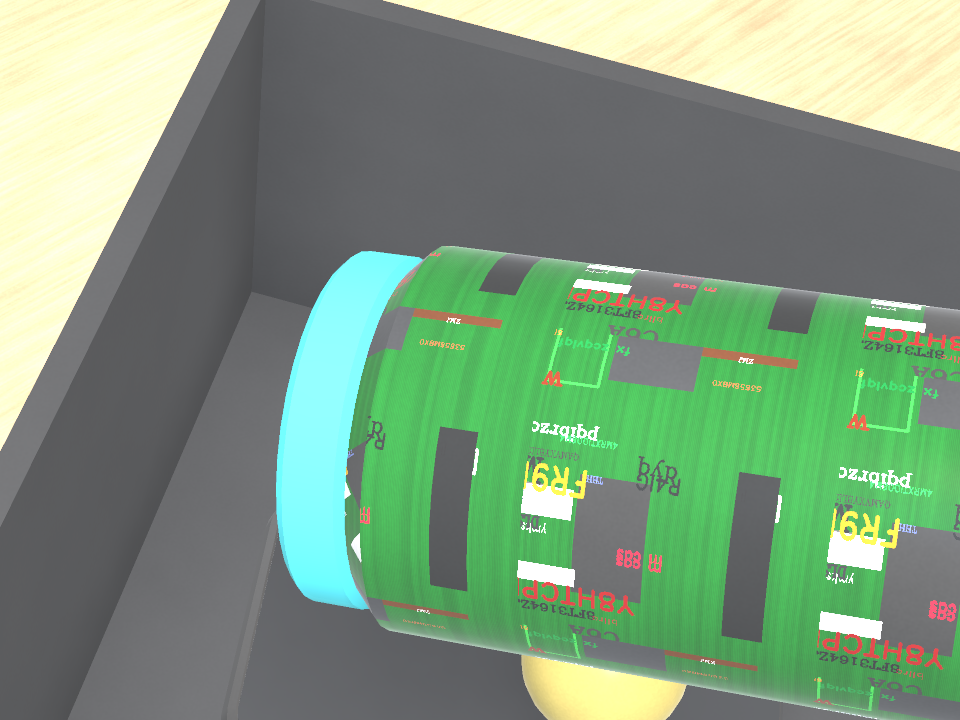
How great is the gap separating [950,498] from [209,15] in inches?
14.38

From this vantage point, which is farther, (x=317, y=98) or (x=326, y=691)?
(x=317, y=98)

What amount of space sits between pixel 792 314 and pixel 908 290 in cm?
12.9

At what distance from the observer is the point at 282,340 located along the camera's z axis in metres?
0.53

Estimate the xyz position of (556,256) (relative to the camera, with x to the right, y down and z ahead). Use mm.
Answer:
(21, -28, 500)

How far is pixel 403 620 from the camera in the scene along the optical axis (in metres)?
0.38

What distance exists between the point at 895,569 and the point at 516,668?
0.13m

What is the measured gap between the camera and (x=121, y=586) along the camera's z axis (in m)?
0.47

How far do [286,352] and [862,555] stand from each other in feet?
0.77

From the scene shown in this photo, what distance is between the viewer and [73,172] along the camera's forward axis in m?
0.57

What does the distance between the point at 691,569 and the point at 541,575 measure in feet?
0.10

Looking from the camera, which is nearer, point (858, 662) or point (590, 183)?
point (858, 662)

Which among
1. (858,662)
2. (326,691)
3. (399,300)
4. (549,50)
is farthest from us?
(549,50)

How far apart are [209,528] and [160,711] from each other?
55 mm

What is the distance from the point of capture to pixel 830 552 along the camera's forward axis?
13.27 inches

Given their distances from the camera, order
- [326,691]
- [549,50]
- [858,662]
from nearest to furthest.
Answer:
[858,662]
[326,691]
[549,50]

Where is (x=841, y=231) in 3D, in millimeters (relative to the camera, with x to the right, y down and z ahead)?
(93, -33, 468)

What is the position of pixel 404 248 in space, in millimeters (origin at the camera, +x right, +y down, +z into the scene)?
(-21, -31, 512)

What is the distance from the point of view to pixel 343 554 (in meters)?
0.37

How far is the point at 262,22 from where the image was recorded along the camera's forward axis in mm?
458

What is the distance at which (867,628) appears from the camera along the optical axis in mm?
340

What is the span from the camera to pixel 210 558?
48.5cm

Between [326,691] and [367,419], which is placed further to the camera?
[326,691]
